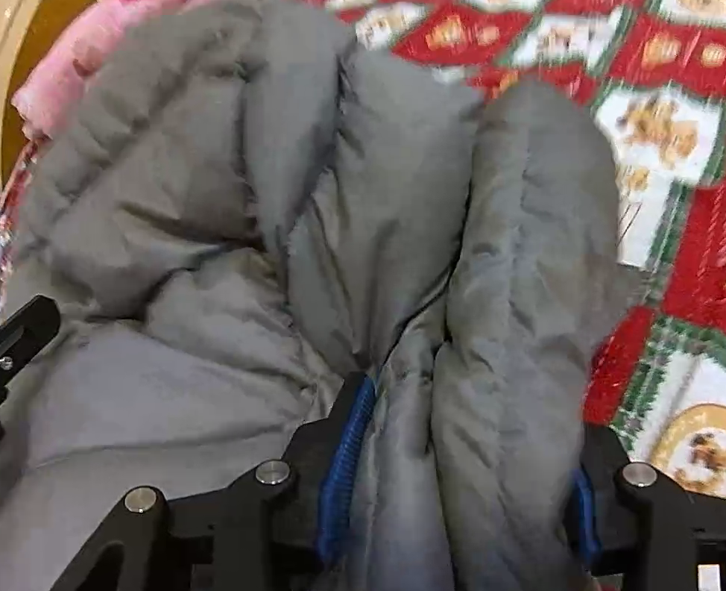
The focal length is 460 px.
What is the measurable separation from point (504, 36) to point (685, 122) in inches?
6.82

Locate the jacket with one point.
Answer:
(270, 230)

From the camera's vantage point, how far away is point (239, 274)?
0.15 metres

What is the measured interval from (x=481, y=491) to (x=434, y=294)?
5.4 centimetres

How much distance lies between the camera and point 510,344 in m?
0.09

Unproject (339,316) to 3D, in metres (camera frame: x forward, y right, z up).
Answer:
(0.130, -0.007, -0.006)

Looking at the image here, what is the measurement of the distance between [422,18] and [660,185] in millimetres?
287

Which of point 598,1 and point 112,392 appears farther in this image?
point 598,1

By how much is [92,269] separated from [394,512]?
147mm

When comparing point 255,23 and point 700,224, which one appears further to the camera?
point 700,224

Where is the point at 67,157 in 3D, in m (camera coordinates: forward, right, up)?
(0.159, -0.128, 0.054)

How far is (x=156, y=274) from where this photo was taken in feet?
0.51

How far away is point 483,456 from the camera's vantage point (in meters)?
0.08

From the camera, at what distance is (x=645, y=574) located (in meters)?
0.05

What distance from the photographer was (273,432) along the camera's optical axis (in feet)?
0.45

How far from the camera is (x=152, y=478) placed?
0.429 feet

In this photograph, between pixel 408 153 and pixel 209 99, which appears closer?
pixel 408 153

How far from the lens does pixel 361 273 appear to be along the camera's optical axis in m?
0.12
